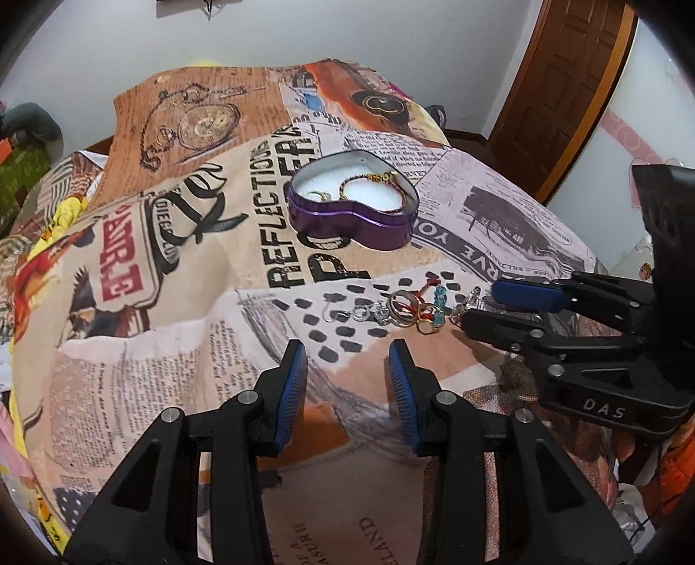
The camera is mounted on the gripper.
What depth does the camera see the newspaper-print blanket at x=174, y=330 at?
1) 8.7 centimetres
2) 23.1 centimetres
3) 5.3 centimetres
4) 14.2 centimetres
4
What depth does the camera see the purple heart-shaped tin at x=352, y=213 at?
1) 11.2 centimetres
2) 53.0 centimetres
3) 18.8 centimetres
4) 31.5 centimetres
3
Identify the one closer to the camera: the spot at pixel x=446, y=204 or the spot at pixel x=445, y=116.
1) the spot at pixel x=445, y=116
2) the spot at pixel x=446, y=204
2
What's the depth of the spot at pixel x=494, y=71 in this frame?
1) 81.4 centimetres
2) 129.6 centimetres
2
How far is the spot at pixel x=391, y=125 from where the picture was taken?
1) 55.9 centimetres
2) 34.3 centimetres
1
Let me know the depth of the spot at pixel x=456, y=120.
1) 85.6 centimetres
2) 166.6 centimetres
3) 631.5 centimetres
4) 324.4 centimetres
2
Distance from the spot at pixel x=391, y=125 to the purple heart-shaped tin at x=352, y=213?
1) 110.1 centimetres
2) 74.3 centimetres
3) 163.2 centimetres
4) 50.1 centimetres
4
From the camera, how far is the spot at pixel x=167, y=88?
1) 35.7 centimetres
2) 15.8 centimetres
3) 10.5 centimetres
4) 23.7 centimetres
1
